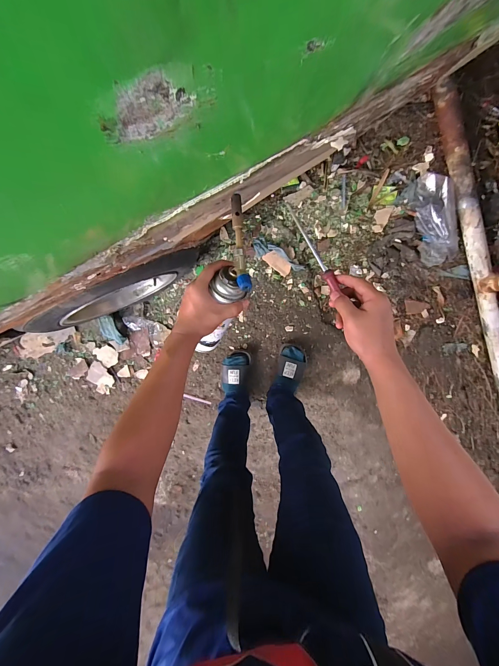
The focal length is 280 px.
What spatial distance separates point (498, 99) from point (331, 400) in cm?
108.2

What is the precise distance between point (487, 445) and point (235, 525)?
1.109m

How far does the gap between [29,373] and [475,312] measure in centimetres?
172.6

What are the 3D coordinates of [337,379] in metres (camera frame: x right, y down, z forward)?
(0.338, 0.179, 1.075)

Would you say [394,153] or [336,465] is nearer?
[394,153]

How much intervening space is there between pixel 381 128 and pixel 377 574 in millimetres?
1834

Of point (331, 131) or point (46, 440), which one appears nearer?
point (331, 131)

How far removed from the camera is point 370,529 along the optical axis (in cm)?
123.5

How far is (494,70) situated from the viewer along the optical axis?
0.825 metres

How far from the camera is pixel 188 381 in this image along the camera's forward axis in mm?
1144

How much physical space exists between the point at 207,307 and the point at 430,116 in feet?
3.198

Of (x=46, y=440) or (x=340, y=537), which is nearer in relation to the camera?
(x=340, y=537)

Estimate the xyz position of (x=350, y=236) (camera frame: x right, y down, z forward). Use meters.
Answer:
(0.357, -0.342, 0.990)

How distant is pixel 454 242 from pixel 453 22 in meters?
0.815

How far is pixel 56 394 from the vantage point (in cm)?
116.9

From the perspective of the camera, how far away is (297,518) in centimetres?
58.5

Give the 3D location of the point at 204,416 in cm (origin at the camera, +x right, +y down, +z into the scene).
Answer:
(-18.9, 35.1, 116.6)

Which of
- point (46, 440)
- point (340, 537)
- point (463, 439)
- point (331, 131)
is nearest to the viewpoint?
point (331, 131)

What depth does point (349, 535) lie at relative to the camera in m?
0.543

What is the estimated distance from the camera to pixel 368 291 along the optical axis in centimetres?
37.4

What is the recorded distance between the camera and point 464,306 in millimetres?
978

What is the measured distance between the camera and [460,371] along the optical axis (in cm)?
104.1

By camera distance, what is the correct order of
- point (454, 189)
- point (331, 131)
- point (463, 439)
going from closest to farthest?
1. point (331, 131)
2. point (454, 189)
3. point (463, 439)
